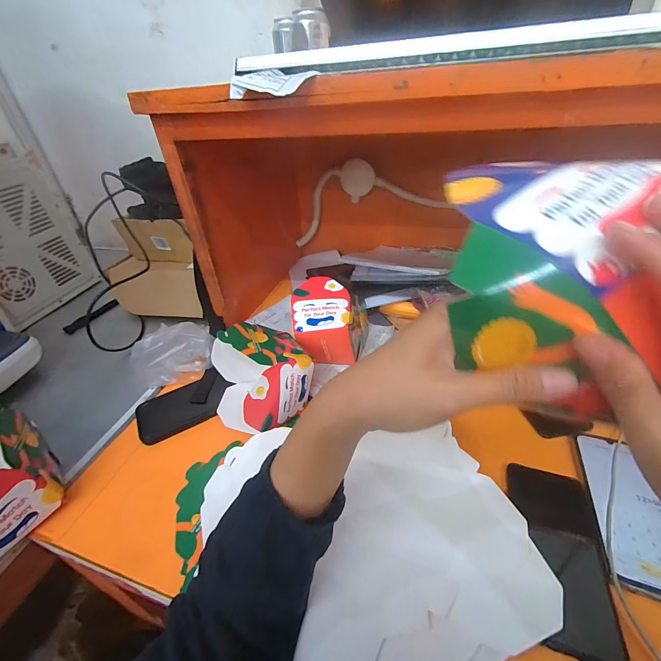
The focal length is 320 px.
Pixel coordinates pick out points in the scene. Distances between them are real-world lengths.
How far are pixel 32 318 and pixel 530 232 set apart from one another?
1.060 m

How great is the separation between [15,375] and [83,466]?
280mm

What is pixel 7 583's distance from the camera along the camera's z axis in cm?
35.2

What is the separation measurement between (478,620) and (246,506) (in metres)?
0.217

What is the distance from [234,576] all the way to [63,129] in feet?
4.066

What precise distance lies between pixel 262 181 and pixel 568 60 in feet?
1.890

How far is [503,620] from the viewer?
0.257 m

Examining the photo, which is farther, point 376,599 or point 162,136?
point 162,136

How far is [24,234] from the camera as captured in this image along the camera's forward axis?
29.04 inches

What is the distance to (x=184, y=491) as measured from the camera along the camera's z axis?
38.3cm

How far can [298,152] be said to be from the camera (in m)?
0.795

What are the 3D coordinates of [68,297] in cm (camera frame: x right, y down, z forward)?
(-71.7, -9.0, 87.0)

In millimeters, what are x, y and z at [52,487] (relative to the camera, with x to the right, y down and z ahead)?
(-311, 175, 356)

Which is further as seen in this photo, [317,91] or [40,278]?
[40,278]

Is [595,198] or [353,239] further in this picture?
[353,239]

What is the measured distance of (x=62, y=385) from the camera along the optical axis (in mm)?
564

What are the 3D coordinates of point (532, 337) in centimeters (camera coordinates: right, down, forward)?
(9.3, 0.3, 14.7)

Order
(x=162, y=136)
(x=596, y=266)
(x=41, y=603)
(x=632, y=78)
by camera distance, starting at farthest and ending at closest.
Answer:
1. (x=41, y=603)
2. (x=162, y=136)
3. (x=632, y=78)
4. (x=596, y=266)

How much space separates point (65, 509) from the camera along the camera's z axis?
1.244 feet

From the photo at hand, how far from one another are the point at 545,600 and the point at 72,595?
1.048m

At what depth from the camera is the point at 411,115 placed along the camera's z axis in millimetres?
351

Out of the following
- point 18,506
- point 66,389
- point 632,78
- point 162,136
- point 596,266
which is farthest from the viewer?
point 66,389

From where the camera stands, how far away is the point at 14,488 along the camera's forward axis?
1.087 ft
